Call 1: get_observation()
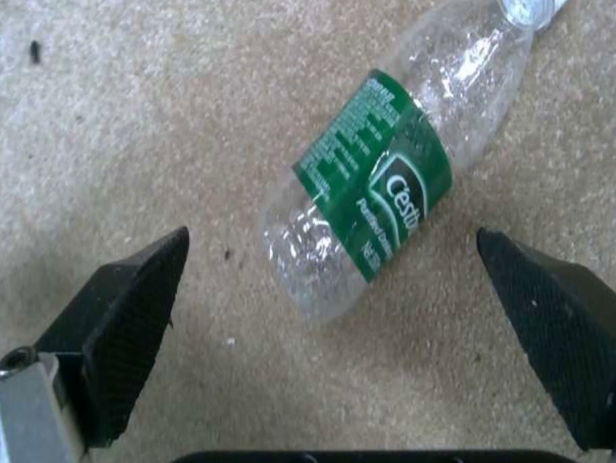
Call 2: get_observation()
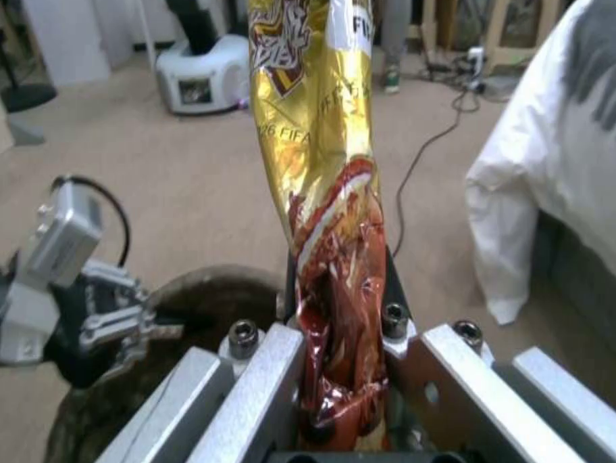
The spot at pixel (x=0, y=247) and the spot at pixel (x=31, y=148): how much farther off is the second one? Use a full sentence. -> Seen from the camera, the spot at pixel (x=31, y=148) lies further off than the spot at pixel (x=0, y=247) by about 19.0 inches.
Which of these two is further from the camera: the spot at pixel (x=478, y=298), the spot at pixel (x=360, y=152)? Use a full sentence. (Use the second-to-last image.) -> Of the two, the spot at pixel (x=478, y=298) and the spot at pixel (x=360, y=152), the farther is the spot at pixel (x=478, y=298).
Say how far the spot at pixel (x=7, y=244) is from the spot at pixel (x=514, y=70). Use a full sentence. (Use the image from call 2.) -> Measured in 3D, the distance from the spot at pixel (x=7, y=244) to the spot at pixel (x=514, y=70) is 91.7 inches.
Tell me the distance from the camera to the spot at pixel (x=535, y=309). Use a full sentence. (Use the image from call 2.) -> The camera sees the spot at pixel (x=535, y=309) at a depth of 31.6 inches.
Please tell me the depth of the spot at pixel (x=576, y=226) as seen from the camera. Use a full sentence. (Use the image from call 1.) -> The image puts the spot at pixel (x=576, y=226) at a depth of 7.2 inches.
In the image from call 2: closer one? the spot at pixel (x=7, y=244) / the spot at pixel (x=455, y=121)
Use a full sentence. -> Of the spot at pixel (x=7, y=244) and the spot at pixel (x=455, y=121), the one in front from the camera's view is the spot at pixel (x=7, y=244).
